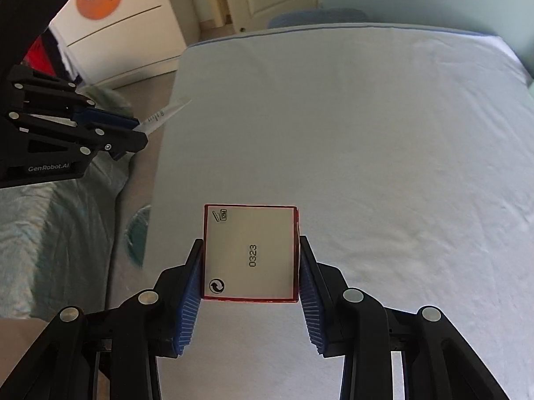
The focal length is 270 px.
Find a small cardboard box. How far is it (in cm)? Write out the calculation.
Location: (252, 249)
Edge pixels: (204, 252), (299, 254)
Size in pixels = √((299 - 204)² + (254 - 252)²) = 95 px
True size ≈ 3.7 cm
Distance from the camera = focal length · true size / size in pixels = 270 · 3.7 / 95 = 10.5 cm
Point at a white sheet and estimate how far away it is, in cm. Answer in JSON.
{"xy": [428, 179], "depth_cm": 22.9}
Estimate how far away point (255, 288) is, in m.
0.10
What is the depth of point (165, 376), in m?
0.18
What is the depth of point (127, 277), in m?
0.99
